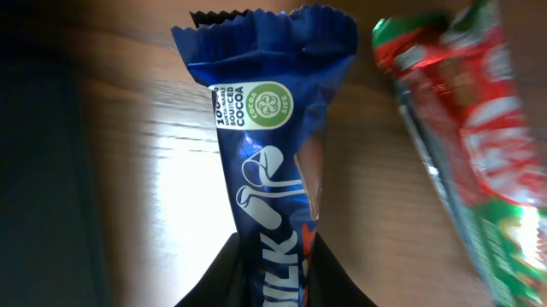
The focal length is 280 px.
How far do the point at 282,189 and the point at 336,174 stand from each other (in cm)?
5.9

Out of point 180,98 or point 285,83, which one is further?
point 180,98

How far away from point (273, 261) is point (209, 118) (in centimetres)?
7.0

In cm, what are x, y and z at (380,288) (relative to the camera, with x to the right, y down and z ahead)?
(5.5, 6.8, 13.7)

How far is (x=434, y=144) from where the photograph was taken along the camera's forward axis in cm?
9.8

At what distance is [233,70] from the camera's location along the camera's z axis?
0.06 metres

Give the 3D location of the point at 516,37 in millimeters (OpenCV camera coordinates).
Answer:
(83, -39, 93)

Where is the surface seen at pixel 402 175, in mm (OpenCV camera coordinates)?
(55, 10, 116)

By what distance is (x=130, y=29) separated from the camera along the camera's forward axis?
0.11m

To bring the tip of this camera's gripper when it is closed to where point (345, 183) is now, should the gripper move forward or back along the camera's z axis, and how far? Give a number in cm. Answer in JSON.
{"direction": "forward", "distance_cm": 2.5}

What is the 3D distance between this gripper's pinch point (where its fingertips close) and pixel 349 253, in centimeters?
5.5

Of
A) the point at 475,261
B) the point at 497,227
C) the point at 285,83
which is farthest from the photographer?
the point at 475,261

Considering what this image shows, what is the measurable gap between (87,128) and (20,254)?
5.9 cm

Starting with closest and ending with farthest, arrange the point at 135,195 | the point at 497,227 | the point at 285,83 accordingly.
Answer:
the point at 285,83
the point at 497,227
the point at 135,195

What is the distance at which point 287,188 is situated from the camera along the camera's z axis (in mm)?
65

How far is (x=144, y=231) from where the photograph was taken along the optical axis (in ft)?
0.47

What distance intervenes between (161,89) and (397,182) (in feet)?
0.35

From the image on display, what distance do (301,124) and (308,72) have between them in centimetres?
1.2

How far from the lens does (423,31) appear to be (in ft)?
0.26

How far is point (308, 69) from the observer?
0.202 feet

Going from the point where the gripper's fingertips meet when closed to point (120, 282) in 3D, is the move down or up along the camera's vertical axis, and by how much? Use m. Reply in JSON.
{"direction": "down", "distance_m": 0.041}

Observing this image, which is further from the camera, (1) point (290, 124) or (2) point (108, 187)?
(2) point (108, 187)

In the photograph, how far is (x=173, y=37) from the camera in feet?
0.35

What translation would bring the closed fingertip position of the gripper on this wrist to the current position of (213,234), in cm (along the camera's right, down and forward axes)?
(-2.9, 0.6, 4.3)

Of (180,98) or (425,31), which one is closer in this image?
(425,31)

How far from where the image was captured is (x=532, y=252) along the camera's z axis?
0.09 m

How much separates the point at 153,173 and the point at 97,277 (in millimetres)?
74
